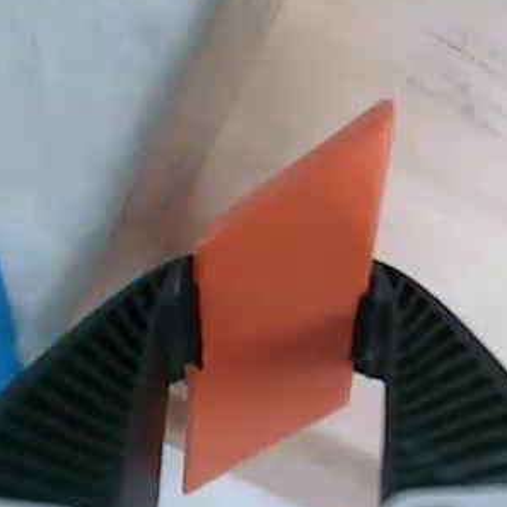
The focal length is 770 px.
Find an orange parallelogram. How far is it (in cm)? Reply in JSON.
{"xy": [282, 263], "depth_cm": 11.8}
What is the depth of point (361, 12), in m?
0.151
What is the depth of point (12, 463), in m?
0.082
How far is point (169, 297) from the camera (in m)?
0.113
